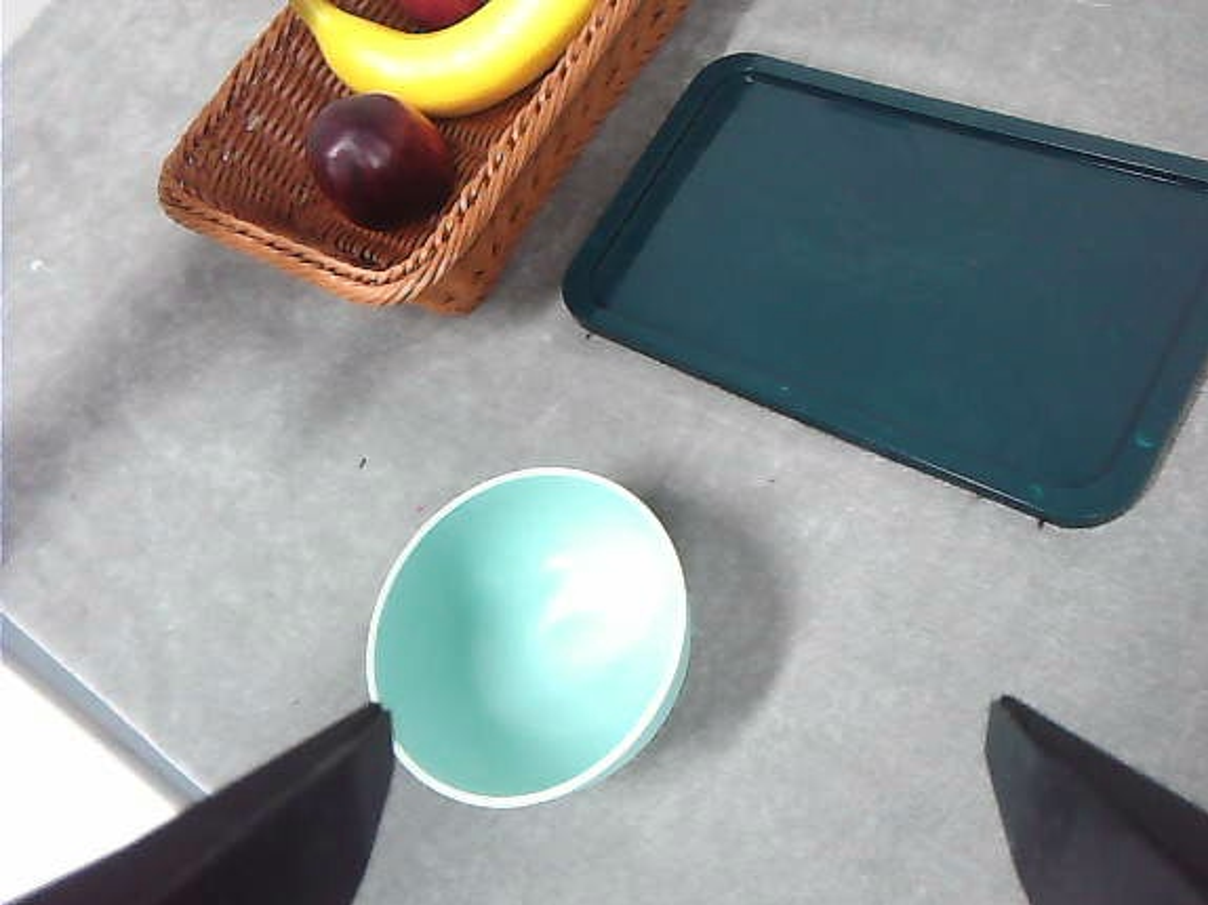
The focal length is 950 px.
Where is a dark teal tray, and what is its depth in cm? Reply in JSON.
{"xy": [990, 295], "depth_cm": 38.7}
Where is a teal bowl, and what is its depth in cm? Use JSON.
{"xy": [527, 657], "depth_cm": 38.7}
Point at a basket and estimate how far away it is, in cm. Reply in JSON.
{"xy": [236, 179], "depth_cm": 49.2}
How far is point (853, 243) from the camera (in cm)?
41.5
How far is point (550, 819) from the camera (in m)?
0.359
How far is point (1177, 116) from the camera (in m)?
0.398
